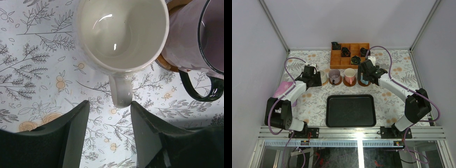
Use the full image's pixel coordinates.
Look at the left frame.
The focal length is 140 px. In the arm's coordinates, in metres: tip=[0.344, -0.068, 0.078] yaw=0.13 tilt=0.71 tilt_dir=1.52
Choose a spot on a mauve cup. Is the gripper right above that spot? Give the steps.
Mauve cup: at (185, 45)
Spot straight below the gripper: (103, 90)
Error right in the picture ≈ 0.077 m
Error up in the picture ≈ 0.060 m
Picture right, in the arm's axes = (cos(yaw), sin(yaw)) = (cos(0.13), sin(0.13)) = (0.992, 0.130)
Picture up, in the arm's axes = (-sin(yaw), cos(yaw)) = (-0.130, 0.992)
Move = error right × picture right + error up × picture up = 0.077 × (0.992, 0.130) + 0.060 × (-0.130, 0.992) = (0.069, 0.070) m
Goal = tip + move = (0.344, -0.068) + (0.069, 0.070) = (0.413, 0.002) m
Distance to move = √(0.069² + 0.070²) = 0.098 m
Lined up (within 0.02 m)? 0.098 ≥ 0.02, so no
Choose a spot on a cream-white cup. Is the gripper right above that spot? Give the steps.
Cream-white cup: at (122, 31)
Spot straight below the gripper: (103, 90)
Error right in the picture ≈ 0.026 m
Error up in the picture ≈ 0.085 m
Picture right, in the arm's axes = (cos(yaw), sin(yaw)) = (cos(0.13), sin(0.13)) = (0.992, 0.130)
Picture up, in the arm's axes = (-sin(yaw), cos(yaw)) = (-0.130, 0.992)
Move = error right × picture right + error up × picture up = 0.026 × (0.992, 0.130) + 0.085 × (-0.130, 0.992) = (0.015, 0.088) m
Goal = tip + move = (0.344, -0.068) + (0.015, 0.088) = (0.359, 0.020) m
Distance to move = √(0.015² + 0.088²) = 0.089 m
Lined up (within 0.02 m)? 0.089 ≥ 0.02, so no
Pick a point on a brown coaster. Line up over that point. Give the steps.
Brown coaster: at (165, 64)
Spot straight below the gripper: (103, 90)
Error right in the picture ≈ 0.094 m
Error up in the picture ≈ 0.039 m
Picture right, in the arm's axes = (cos(yaw), sin(yaw)) = (cos(0.13), sin(0.13)) = (0.992, 0.130)
Picture up, in the arm's axes = (-sin(yaw), cos(yaw)) = (-0.130, 0.992)
Move = error right × picture right + error up × picture up = 0.094 × (0.992, 0.130) + 0.039 × (-0.130, 0.992) = (0.088, 0.051) m
Goal = tip + move = (0.344, -0.068) + (0.088, 0.051) = (0.432, -0.017) m
Distance to move = √(0.088² + 0.051²) = 0.102 m
Lined up already (within 0.02 m)? 0.102 ≥ 0.02, so no
